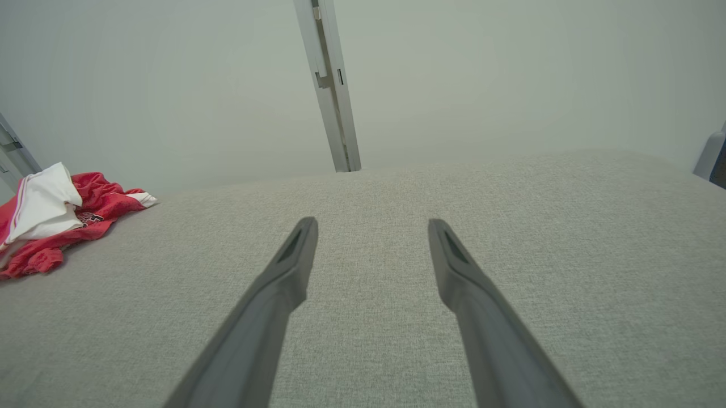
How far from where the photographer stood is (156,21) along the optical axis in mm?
625

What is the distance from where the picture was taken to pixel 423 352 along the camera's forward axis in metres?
0.197

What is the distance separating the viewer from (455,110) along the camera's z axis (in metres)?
0.697

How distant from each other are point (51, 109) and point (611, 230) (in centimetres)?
126.2

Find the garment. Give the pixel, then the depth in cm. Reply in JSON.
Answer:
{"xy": [54, 224], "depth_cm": 38.6}

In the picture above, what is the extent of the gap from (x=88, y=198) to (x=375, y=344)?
0.534 meters

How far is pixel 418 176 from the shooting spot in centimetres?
42.3

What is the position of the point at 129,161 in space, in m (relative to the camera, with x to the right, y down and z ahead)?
(-0.703, -0.127, 0.826)

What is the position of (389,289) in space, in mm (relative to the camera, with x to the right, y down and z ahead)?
(24, 76, 244)

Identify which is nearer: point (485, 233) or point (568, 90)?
point (485, 233)

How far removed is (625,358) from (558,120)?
68.6 cm

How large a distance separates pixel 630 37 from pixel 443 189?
25.14 inches

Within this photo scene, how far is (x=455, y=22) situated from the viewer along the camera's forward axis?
599mm

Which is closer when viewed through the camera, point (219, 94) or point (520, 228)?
point (520, 228)

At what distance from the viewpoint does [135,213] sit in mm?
477

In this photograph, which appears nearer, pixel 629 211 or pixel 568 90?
pixel 629 211

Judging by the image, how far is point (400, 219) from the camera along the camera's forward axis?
325 millimetres

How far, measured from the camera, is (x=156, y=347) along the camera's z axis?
23.6 centimetres
